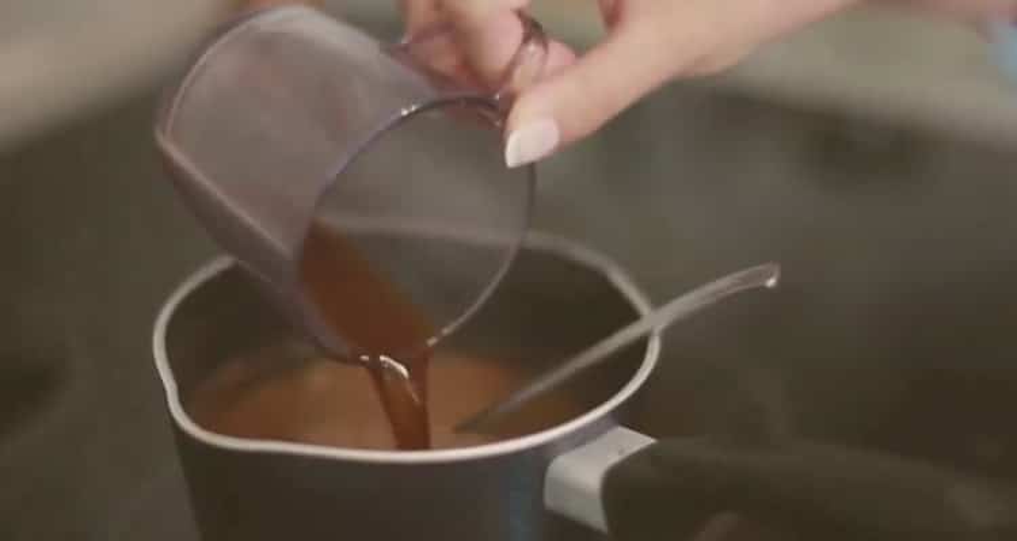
the glass measuring cup seen at (x=349, y=163) real width:
9.2 centimeters
the glass measuring cup seen at (x=349, y=163) depth (from camera):
58.5 centimeters
